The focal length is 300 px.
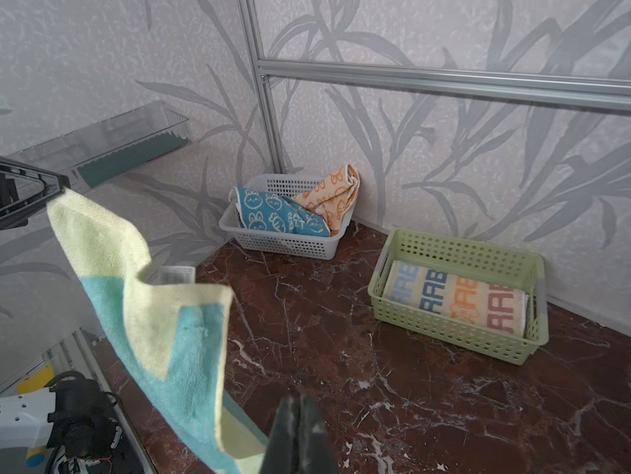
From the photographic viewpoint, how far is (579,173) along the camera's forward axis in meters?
0.550

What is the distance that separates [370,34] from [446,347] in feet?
2.015

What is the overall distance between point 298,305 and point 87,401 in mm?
427

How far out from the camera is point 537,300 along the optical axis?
0.577 metres

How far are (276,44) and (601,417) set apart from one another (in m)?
0.975

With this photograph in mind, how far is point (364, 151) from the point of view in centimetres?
81.3

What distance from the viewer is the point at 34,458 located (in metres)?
0.517

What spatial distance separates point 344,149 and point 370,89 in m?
0.177

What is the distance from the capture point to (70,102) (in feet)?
1.918

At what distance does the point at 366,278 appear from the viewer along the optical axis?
756 millimetres

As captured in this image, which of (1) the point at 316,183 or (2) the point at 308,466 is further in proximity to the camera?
(1) the point at 316,183

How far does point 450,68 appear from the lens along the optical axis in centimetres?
58.4

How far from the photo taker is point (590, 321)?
2.046 ft

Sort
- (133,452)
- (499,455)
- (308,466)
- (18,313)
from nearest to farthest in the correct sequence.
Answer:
1. (308,466)
2. (499,455)
3. (133,452)
4. (18,313)

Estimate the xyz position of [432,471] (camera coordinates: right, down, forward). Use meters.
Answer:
(0.175, 0.334, 0.476)

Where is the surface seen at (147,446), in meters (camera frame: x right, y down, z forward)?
(-0.307, 0.356, 0.531)

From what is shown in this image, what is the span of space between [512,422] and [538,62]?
1.764ft

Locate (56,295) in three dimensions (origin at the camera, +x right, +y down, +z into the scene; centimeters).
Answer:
(-61.7, 13.0, 67.8)

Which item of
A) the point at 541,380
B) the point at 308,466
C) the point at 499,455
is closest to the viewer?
the point at 308,466

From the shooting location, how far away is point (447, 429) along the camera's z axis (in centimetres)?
51.4

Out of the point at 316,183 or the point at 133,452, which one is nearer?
the point at 133,452

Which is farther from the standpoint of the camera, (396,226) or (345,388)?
(396,226)

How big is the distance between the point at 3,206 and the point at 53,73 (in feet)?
1.505
